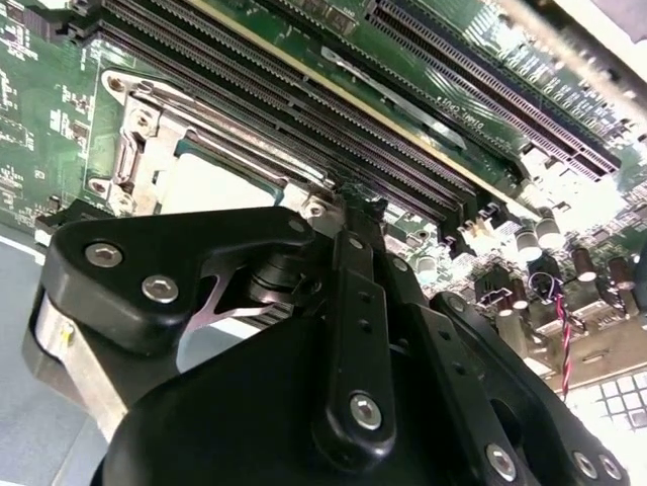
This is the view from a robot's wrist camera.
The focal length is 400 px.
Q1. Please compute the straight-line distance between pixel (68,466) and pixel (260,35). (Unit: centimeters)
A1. ~18.6 cm

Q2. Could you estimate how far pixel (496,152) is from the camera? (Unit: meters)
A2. ~0.131 m

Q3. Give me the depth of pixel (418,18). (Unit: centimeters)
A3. ~9.8 cm

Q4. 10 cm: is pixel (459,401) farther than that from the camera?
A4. no

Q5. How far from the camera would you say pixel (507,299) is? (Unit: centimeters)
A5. ~17.4 cm

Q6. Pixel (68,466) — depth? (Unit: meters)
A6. ~0.167 m

